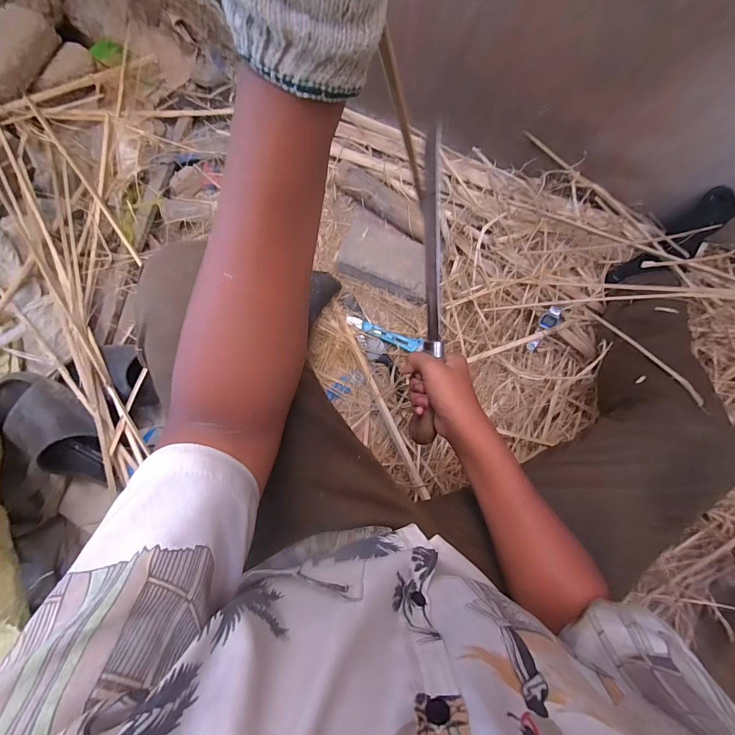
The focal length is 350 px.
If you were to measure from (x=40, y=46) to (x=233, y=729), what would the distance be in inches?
46.40

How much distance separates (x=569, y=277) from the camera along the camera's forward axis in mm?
750

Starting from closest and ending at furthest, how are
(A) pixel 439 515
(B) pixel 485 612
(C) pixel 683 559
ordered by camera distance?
1. (B) pixel 485 612
2. (A) pixel 439 515
3. (C) pixel 683 559

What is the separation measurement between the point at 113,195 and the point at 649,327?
105.8cm

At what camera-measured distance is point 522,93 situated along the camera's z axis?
0.624 meters

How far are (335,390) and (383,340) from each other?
14.4 cm

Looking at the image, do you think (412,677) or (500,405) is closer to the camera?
(412,677)

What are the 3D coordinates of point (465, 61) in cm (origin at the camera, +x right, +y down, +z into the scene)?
(16.9, -53.0, 61.5)

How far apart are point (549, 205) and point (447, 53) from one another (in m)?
0.333

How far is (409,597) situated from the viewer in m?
0.260

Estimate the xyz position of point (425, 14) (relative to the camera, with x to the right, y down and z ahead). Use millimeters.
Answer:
(94, -565, 569)

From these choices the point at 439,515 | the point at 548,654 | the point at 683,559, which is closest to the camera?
the point at 548,654

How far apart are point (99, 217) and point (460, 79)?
75.3cm

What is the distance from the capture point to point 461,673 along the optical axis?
18.7cm

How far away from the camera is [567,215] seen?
2.416 feet

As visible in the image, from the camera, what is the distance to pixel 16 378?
22.57 inches

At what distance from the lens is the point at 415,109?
0.718 meters

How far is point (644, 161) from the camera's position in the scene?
2.099ft

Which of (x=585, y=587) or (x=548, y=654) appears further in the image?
(x=585, y=587)

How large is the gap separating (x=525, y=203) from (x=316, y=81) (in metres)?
0.735

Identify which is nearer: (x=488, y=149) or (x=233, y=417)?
(x=233, y=417)

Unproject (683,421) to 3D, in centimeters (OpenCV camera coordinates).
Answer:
(38.9, 6.7, 43.6)

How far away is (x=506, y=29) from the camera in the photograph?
55.1 cm
